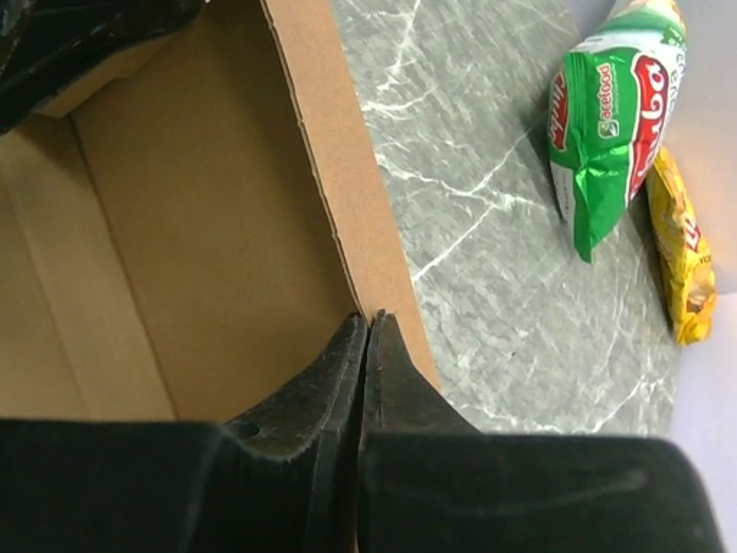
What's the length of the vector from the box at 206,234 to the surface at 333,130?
2.6 inches
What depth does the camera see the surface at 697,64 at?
22.5 inches
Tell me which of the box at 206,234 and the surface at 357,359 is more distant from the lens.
the box at 206,234
